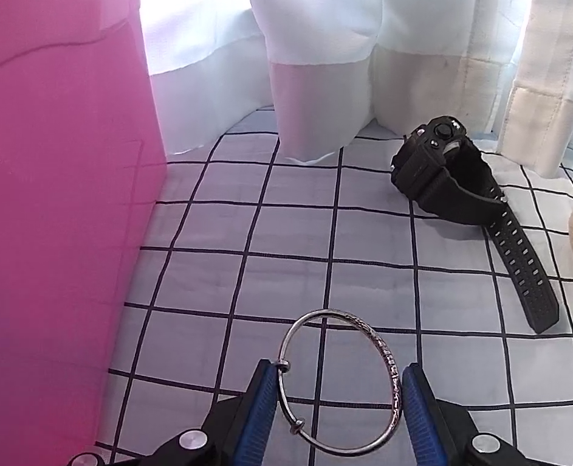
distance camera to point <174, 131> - 263 mm
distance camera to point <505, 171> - 242 mm
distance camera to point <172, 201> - 243 mm
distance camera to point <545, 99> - 194 mm
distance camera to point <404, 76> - 237 mm
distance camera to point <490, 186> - 210 mm
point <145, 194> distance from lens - 221 mm
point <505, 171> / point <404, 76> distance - 102 mm
